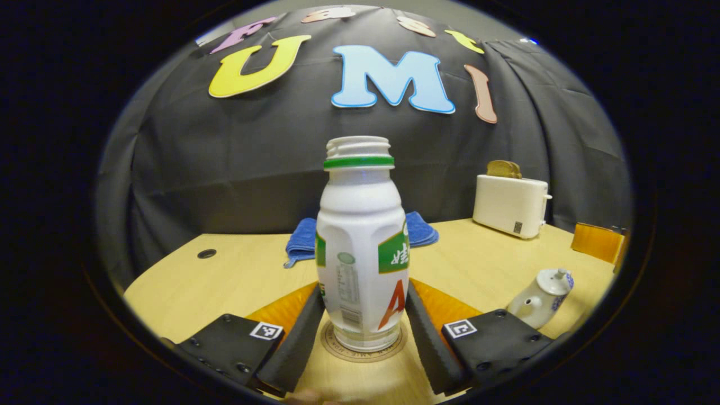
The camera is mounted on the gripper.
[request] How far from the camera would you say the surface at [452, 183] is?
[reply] 49.4 cm.
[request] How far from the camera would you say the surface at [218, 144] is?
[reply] 38.1 cm.
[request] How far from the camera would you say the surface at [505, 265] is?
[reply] 24.3 cm.
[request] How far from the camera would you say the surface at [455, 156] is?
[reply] 47.3 cm.
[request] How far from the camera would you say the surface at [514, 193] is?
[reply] 34.4 cm.
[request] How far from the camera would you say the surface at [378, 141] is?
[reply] 8.8 cm.
